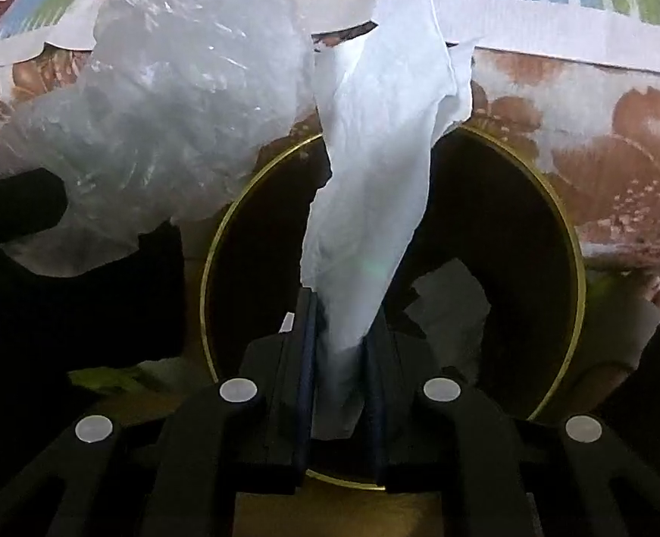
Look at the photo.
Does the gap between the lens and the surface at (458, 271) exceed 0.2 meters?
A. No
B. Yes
B
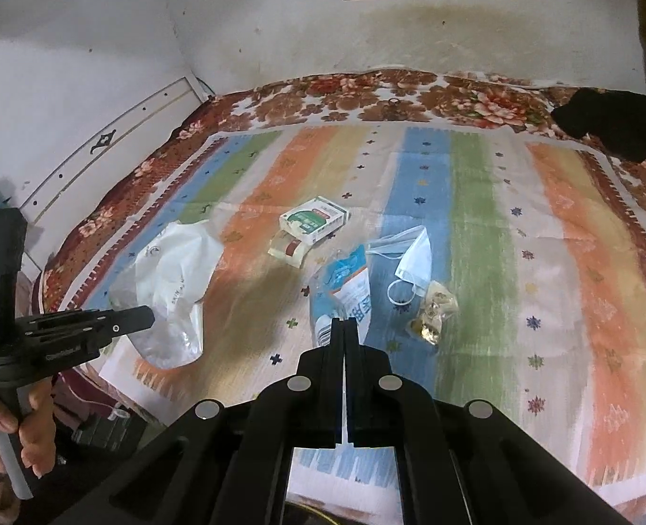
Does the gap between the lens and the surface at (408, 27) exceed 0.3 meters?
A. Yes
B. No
A
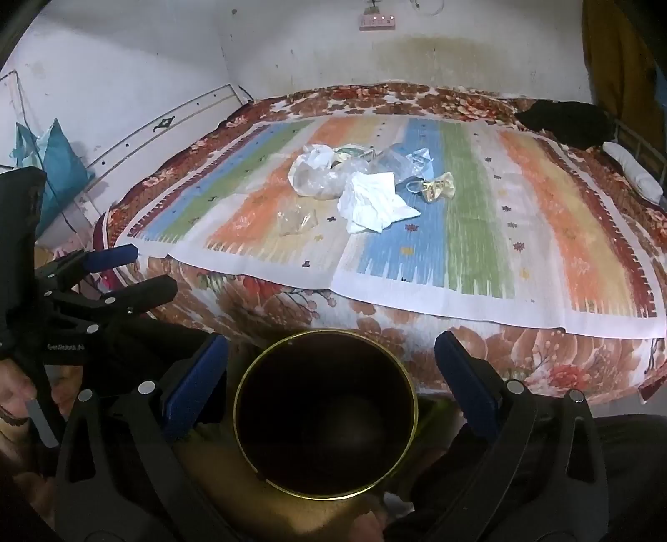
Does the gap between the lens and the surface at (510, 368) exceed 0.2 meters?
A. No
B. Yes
B
